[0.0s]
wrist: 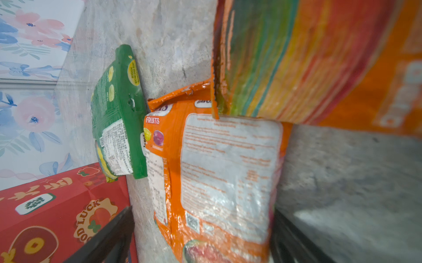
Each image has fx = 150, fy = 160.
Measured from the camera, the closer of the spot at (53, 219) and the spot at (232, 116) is the spot at (232, 116).
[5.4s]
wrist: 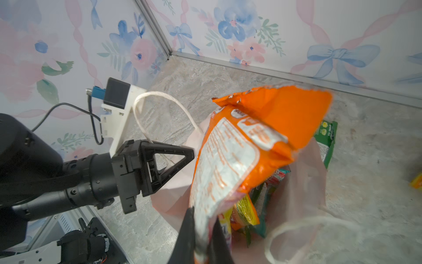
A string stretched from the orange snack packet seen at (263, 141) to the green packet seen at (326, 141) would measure 0.428 m.
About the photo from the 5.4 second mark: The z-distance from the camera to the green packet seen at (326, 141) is 0.370 m.
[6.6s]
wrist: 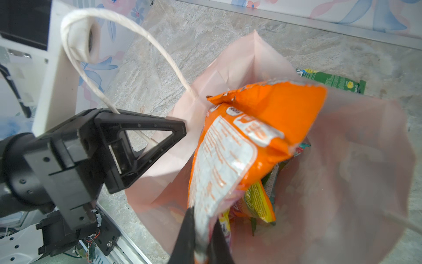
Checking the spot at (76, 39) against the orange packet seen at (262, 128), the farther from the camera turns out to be the spot at (76, 39).
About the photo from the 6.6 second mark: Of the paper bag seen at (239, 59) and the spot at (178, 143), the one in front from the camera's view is the paper bag seen at (239, 59).
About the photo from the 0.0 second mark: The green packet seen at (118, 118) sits 0.161 m from the camera.
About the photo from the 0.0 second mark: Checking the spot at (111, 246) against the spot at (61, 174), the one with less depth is the spot at (111, 246).
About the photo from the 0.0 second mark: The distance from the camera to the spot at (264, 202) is 0.073 m.
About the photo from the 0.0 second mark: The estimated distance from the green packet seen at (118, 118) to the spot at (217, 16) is 0.140 m.
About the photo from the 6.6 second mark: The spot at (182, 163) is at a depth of 0.182 m.
